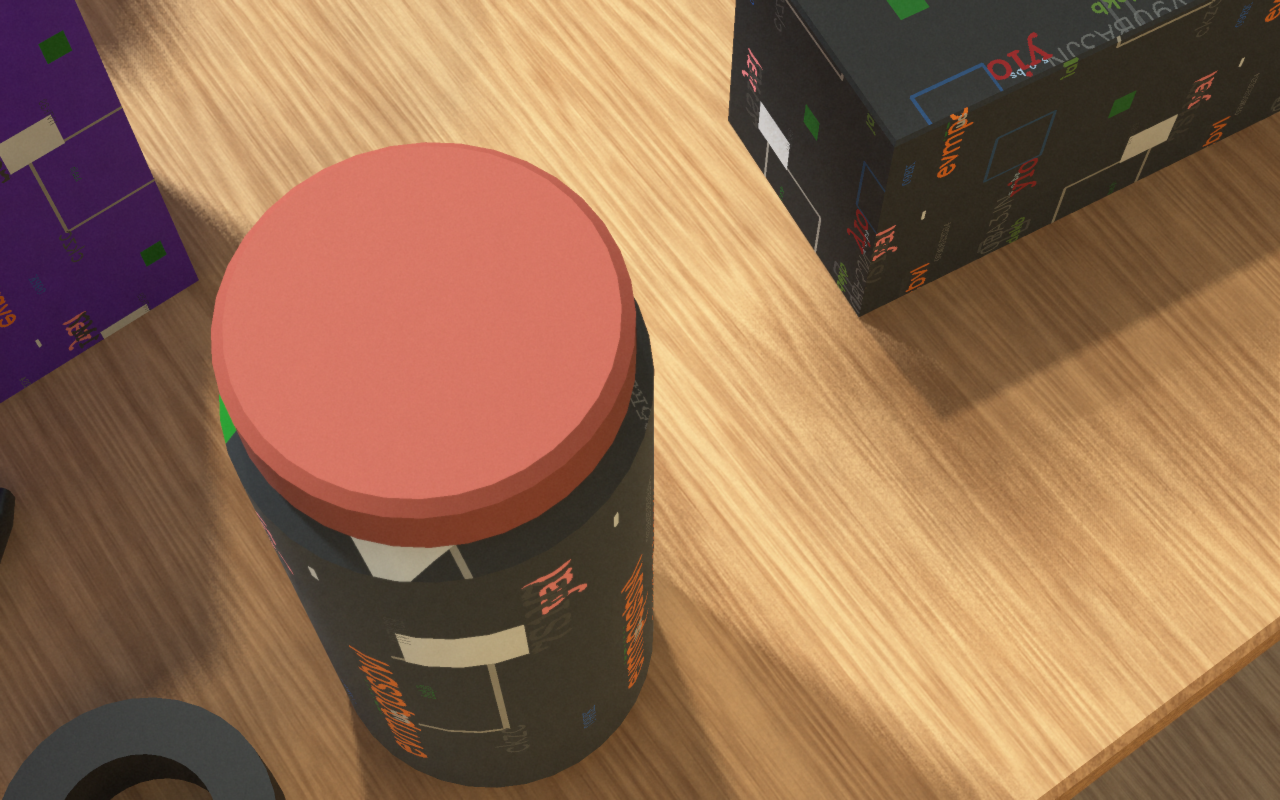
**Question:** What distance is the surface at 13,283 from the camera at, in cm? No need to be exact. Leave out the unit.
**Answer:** 39

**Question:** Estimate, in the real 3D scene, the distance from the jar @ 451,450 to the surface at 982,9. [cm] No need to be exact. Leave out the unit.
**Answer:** 18

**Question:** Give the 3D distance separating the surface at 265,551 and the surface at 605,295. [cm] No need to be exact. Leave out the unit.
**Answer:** 16

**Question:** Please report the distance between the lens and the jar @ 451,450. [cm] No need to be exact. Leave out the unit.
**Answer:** 26

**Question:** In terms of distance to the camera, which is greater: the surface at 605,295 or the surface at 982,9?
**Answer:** surface at 982,9

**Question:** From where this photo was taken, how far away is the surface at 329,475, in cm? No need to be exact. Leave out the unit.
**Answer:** 26

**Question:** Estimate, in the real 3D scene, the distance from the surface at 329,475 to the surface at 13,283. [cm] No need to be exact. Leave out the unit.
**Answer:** 17

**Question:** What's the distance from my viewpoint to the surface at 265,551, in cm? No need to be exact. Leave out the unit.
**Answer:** 41

